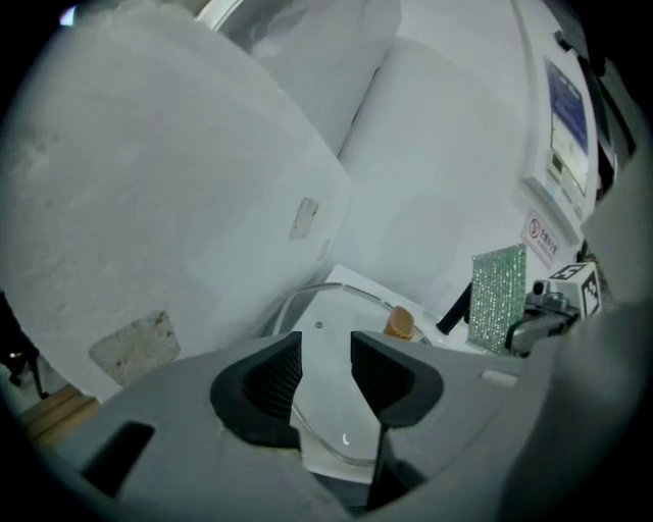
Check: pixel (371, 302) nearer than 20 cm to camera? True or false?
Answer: false
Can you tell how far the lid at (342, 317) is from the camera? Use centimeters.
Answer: Depth: 26.7 cm.
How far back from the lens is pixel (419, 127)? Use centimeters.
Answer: The camera is 31.0 cm from pixel (419, 127).
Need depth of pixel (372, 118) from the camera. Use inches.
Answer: It's roughly 13.2 in from the lens.
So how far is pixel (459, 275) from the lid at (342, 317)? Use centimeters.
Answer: 40.1 cm or so.
